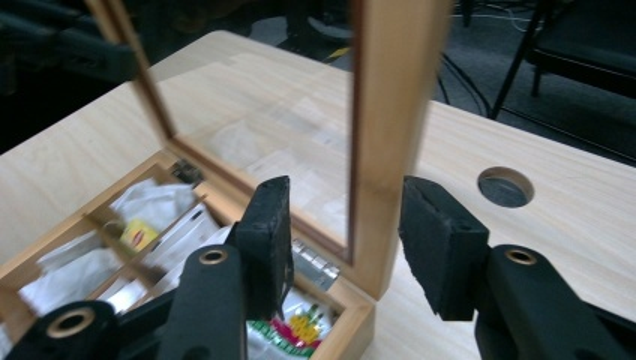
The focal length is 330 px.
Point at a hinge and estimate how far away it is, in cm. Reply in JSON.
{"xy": [318, 270], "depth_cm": 20.3}
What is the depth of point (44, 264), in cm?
23.5
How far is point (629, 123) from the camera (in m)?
1.14
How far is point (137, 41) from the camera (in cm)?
22.5
